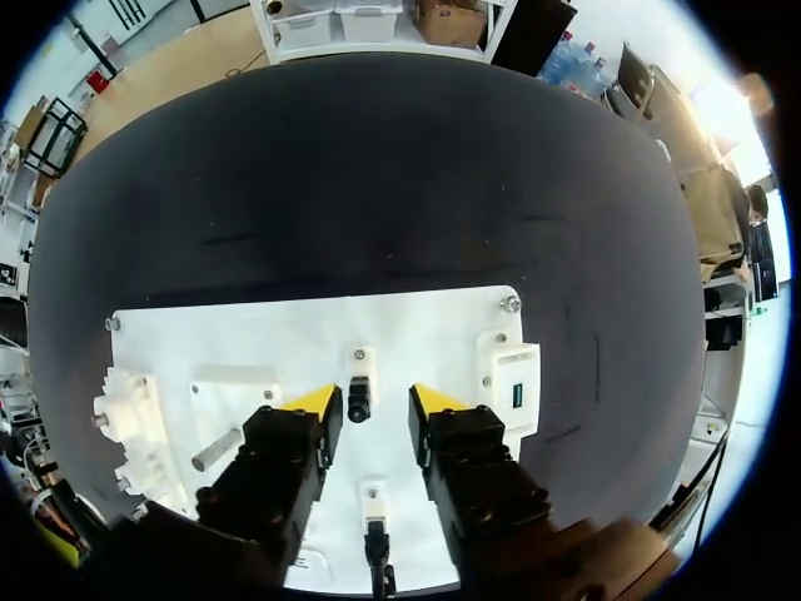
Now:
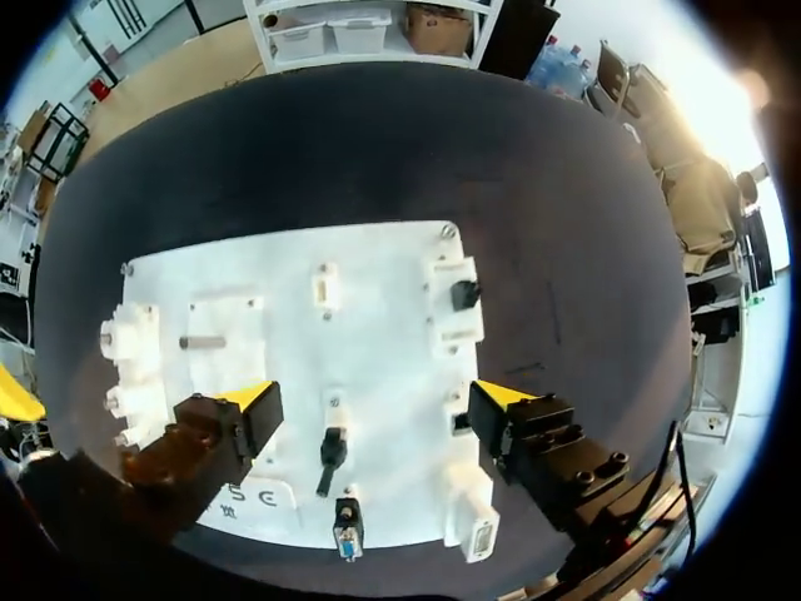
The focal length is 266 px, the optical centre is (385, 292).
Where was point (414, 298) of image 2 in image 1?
[466, 384]
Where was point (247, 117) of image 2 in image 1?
[242, 126]
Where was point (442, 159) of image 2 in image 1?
[495, 196]
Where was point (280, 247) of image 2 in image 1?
[298, 320]
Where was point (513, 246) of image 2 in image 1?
[568, 307]
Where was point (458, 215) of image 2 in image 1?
[515, 274]
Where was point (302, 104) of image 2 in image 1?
[313, 110]
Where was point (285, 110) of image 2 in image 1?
[292, 118]
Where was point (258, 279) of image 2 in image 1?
[277, 360]
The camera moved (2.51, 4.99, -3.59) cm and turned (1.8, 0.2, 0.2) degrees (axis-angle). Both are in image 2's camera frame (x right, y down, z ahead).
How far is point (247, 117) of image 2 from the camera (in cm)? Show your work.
In image 1: (242, 126)
Lens distortion: too large to triangulate
Depth ≈ 19.3 cm
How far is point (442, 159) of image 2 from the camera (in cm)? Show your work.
In image 1: (495, 196)
Lens distortion: too large to triangulate
Depth ≈ 19.3 cm
